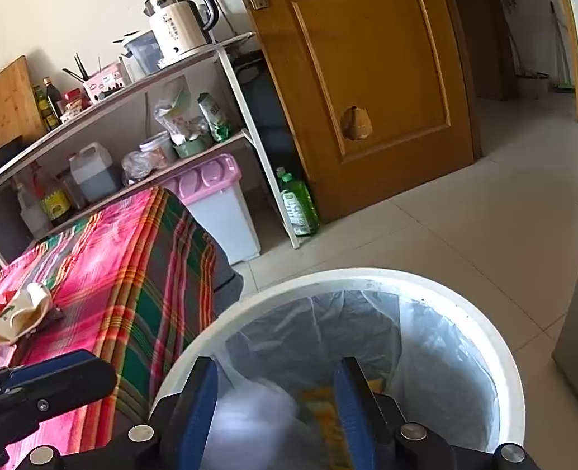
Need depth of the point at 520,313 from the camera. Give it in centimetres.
It's 68.7 centimetres away.
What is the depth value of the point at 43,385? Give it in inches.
Looks like 4.1 inches.
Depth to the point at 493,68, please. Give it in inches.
Estimated at 78.0 inches.
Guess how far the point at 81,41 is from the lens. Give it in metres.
It's 1.065 metres away.
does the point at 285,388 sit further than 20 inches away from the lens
no
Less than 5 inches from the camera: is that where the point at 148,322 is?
no
